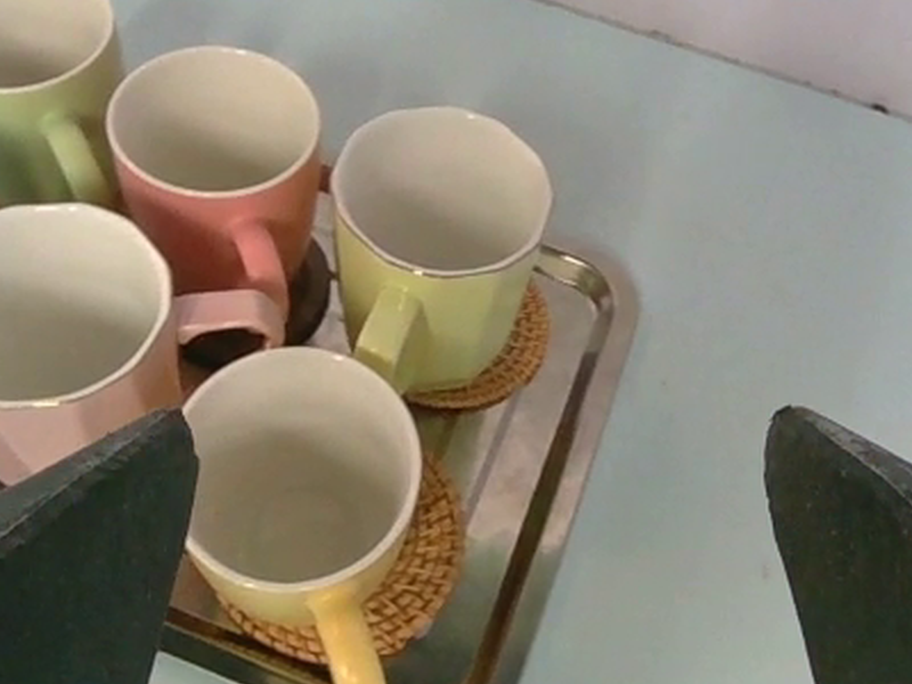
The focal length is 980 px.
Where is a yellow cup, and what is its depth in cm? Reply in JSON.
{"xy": [443, 197], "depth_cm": 39.7}
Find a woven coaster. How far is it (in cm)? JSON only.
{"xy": [532, 352], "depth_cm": 46.8}
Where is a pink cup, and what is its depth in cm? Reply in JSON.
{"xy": [215, 112], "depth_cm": 40.9}
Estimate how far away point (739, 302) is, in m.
0.514
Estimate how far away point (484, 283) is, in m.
0.353
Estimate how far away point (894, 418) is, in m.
0.484
